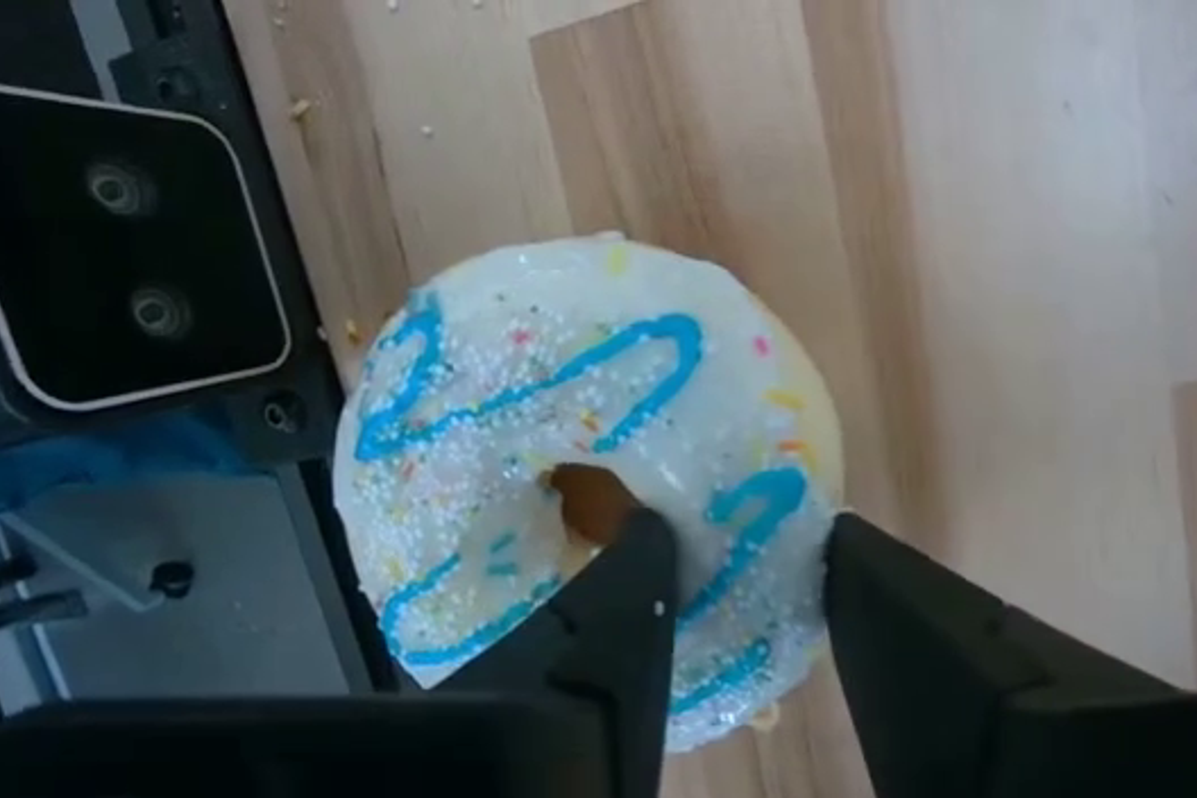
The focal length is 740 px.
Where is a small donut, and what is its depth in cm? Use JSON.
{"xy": [588, 352], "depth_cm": 9.6}
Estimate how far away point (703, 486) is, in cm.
9.7
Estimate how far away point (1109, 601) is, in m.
0.119
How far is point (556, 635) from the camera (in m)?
0.068
